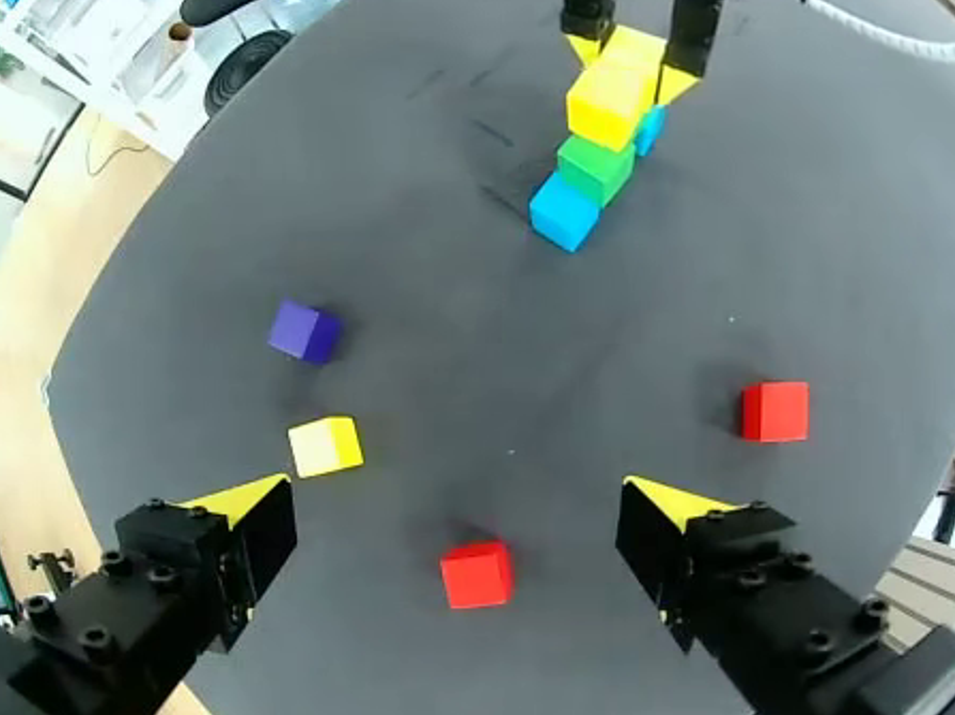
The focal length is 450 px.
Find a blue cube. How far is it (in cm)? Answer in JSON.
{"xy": [565, 214], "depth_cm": 23.6}
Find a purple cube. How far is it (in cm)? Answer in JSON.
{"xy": [302, 331], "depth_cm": 26.3}
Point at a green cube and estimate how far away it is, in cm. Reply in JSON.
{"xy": [592, 169], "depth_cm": 20.8}
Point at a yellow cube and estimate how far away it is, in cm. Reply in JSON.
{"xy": [327, 447], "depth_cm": 24.2}
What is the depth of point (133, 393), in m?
0.33
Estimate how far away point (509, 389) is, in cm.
25.3
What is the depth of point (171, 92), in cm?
114.1
